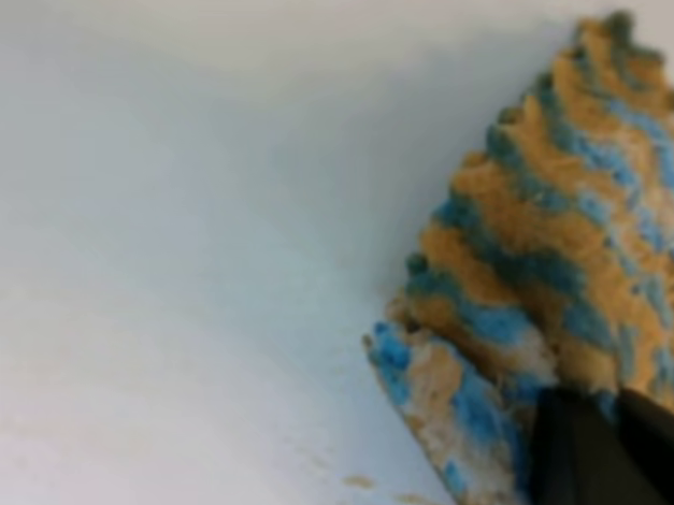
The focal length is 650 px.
The range from the camera to the spot at (x=87, y=42) is 174 millimeters.
The scene depth at the spot at (x=310, y=388) is 184 millimeters.
The camera sees the spot at (x=130, y=16) at a depth of 174 millimeters.
The distance from the camera to the spot at (x=157, y=487) is 183 millimeters.
The distance separating the spot at (x=310, y=388) and the spot at (x=130, y=16) is roughly 111 millimeters.
Straight-line distance, the spot at (x=157, y=487) to the spot at (x=285, y=426): 40 millimeters.
